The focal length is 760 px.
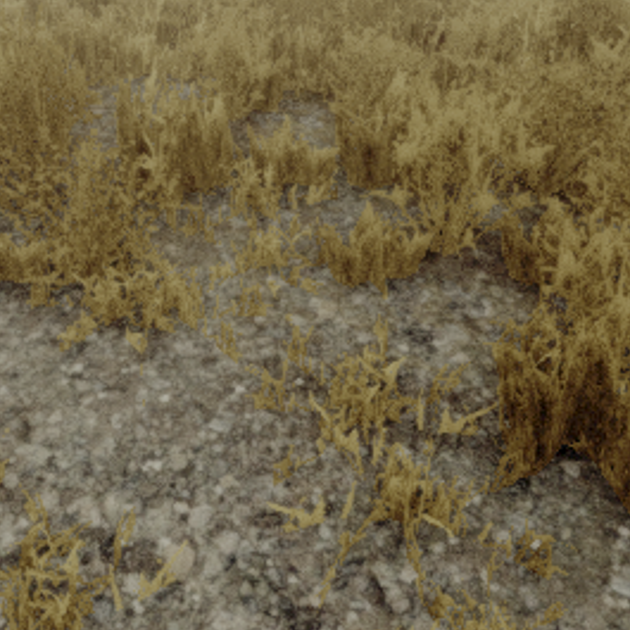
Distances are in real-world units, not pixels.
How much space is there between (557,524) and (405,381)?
0.53m

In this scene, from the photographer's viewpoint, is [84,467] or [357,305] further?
[357,305]

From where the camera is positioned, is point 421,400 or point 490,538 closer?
point 490,538

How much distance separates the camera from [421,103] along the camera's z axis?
3.05 meters

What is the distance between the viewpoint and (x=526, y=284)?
9.10ft

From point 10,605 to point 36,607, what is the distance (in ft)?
0.26

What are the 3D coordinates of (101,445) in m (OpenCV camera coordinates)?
(-0.59, 0.35, 2.10)

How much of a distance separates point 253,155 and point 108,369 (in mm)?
1268

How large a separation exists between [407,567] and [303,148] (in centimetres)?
170

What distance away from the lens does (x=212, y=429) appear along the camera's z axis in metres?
2.18

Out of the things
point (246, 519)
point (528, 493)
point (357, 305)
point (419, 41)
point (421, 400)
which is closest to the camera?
point (246, 519)

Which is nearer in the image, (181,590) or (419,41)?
(181,590)

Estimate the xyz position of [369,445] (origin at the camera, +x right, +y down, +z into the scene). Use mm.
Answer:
(125, 328, 2189)

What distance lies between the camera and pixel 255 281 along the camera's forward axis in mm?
2686

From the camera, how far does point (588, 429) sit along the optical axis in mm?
2180

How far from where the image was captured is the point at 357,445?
213cm

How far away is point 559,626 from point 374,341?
0.91 m

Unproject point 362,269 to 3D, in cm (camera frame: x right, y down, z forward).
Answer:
(15, -17, 269)

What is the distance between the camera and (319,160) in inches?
122

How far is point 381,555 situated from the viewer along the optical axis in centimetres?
195

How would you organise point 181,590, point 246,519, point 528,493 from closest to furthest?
point 181,590 < point 246,519 < point 528,493

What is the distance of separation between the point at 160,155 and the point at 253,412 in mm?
1100

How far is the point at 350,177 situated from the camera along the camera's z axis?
10.5ft
